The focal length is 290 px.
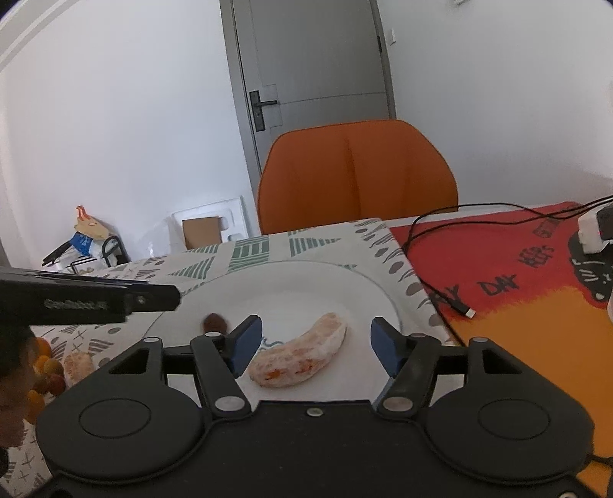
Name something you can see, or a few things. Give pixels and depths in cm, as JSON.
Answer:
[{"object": "peeled citrus segment", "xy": [302, 354], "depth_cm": 19.3}, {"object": "plate", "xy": [290, 283], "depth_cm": 27.8}]

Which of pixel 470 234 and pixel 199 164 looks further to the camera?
pixel 199 164

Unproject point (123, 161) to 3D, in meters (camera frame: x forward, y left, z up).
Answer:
(1.448, 1.216, 0.589)

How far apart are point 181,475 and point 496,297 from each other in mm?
298

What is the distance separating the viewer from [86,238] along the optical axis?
1437mm

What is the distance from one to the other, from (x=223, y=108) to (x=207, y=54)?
0.368 m

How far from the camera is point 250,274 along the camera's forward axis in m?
0.286

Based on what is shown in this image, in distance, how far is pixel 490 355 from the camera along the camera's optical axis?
7.4cm

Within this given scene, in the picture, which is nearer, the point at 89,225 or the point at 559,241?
the point at 559,241

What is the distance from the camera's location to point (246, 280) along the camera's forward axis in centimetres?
28.3

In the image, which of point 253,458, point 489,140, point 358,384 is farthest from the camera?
point 489,140

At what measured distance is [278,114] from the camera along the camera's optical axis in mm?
1448

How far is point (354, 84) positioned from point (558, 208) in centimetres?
134.4

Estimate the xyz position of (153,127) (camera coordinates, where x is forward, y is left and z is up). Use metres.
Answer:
(1.393, 0.972, 0.759)

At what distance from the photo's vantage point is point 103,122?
1.315m

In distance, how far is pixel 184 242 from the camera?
1.632m

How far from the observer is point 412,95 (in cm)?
120.0

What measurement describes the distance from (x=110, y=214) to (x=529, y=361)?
7.022 ft
